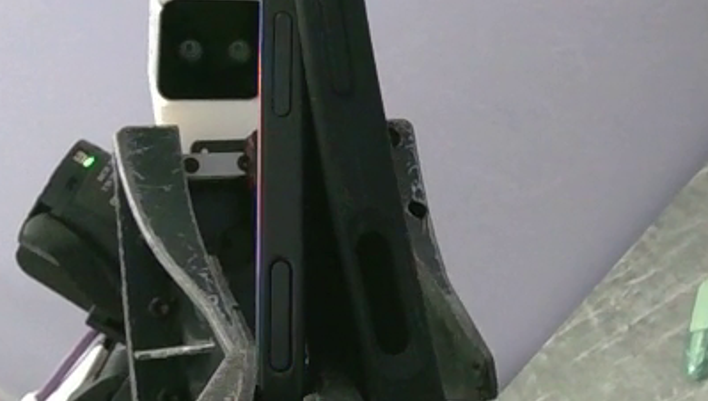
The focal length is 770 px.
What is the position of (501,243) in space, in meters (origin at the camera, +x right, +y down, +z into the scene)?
(0.144, 0.044, 0.766)

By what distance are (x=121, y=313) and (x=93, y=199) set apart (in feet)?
0.19

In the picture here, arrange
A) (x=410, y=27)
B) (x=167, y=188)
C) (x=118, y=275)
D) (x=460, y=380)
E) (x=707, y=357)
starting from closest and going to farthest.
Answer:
(x=460, y=380)
(x=167, y=188)
(x=118, y=275)
(x=707, y=357)
(x=410, y=27)

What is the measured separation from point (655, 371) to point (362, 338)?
56.4 centimetres

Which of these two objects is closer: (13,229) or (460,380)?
(460,380)

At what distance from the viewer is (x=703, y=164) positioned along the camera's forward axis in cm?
75.5

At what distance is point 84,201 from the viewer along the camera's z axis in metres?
0.32

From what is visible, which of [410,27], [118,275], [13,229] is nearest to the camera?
[118,275]

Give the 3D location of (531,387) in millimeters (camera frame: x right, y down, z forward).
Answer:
(174, 185, 751)

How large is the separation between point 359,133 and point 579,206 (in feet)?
2.20

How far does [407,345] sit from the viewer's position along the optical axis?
0.391 feet

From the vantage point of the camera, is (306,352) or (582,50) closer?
(306,352)

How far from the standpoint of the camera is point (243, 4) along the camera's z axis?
0.28 metres

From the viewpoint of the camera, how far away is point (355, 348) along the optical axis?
12.0cm

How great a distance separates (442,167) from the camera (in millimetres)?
741

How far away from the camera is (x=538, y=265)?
77.5cm

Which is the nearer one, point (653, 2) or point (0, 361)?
point (653, 2)

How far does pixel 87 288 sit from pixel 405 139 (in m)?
0.16

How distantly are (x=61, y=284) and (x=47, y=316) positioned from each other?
0.50 meters

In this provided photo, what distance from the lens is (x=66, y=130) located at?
74.2cm

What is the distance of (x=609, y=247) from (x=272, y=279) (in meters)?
0.71

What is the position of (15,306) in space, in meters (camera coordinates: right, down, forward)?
(-0.360, 0.112, 0.796)

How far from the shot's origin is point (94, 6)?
0.71 m
